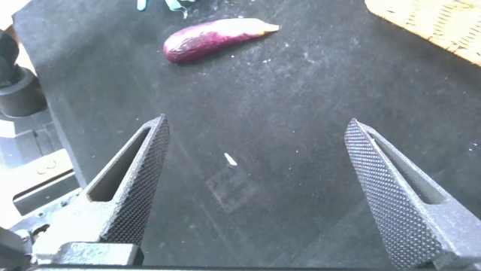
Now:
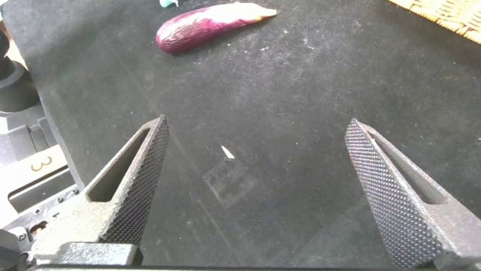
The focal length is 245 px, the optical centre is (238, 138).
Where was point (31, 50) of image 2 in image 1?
[41, 57]
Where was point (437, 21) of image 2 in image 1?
[429, 39]
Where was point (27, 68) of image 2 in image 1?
[36, 75]
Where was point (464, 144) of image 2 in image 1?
[456, 155]
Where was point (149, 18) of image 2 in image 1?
[157, 30]
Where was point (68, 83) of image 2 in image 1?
[76, 90]
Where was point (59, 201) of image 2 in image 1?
[63, 205]
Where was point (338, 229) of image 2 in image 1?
[336, 235]
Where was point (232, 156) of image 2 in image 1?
[235, 163]
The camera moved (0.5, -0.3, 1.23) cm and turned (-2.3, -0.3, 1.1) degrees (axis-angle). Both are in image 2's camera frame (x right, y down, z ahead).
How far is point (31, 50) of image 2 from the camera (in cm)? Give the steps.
In image 1: (41, 57)
Lens distortion: small
With the camera's turn undone = (41, 57) rotated by (2.3, 0.3, -1.1) degrees = (39, 50)
Disparity in x = 39 − 31 = 8 px, too small to triangulate
Depth ≈ 48.7 cm
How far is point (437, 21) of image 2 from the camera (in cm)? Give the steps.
In image 1: (429, 39)
Lens distortion: small
With the camera's turn undone = (429, 39) rotated by (2.3, 0.3, -1.1) degrees = (432, 23)
Disparity in x = 432 − 437 = -5 px, too small to triangulate
Depth ≈ 26.8 cm
